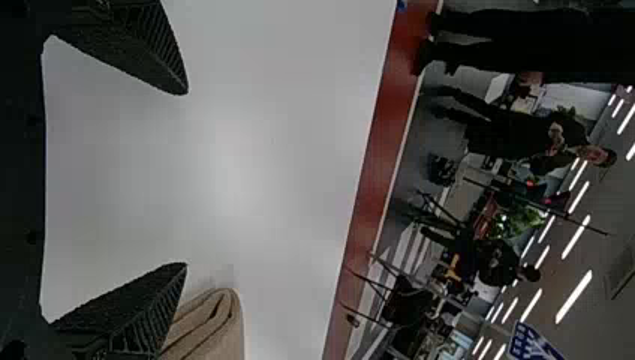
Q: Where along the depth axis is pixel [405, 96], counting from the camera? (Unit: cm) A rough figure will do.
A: approx. 270 centimeters
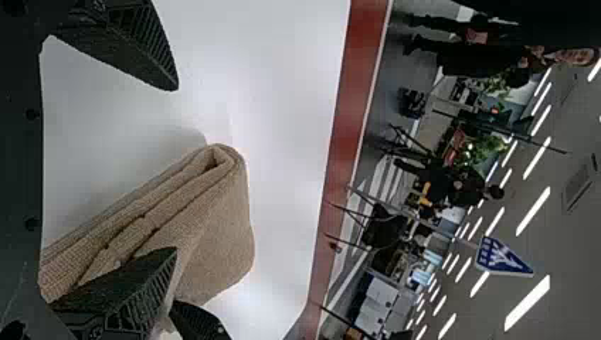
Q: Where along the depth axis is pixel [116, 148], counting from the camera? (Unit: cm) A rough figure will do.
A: approx. 22 centimeters
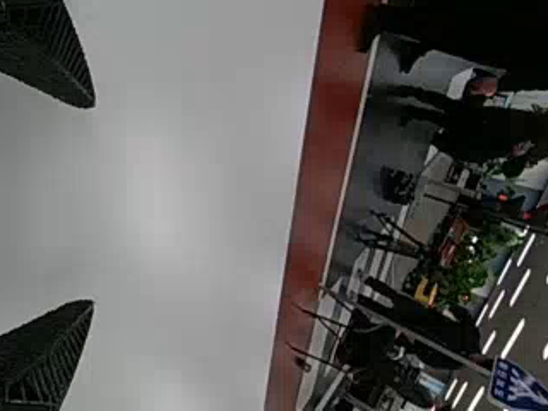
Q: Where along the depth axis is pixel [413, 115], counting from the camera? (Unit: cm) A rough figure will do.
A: approx. 416 centimeters
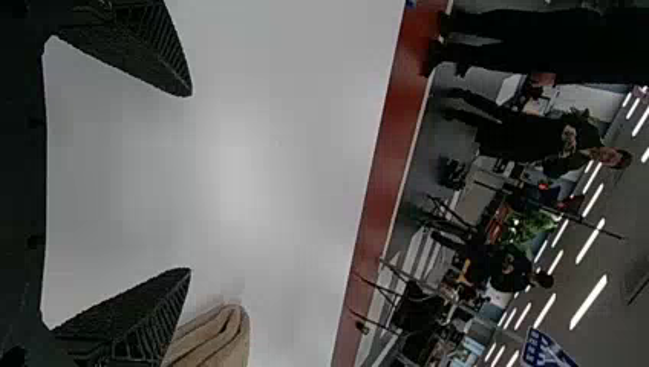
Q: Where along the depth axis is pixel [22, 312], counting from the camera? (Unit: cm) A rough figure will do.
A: approx. 9 centimeters
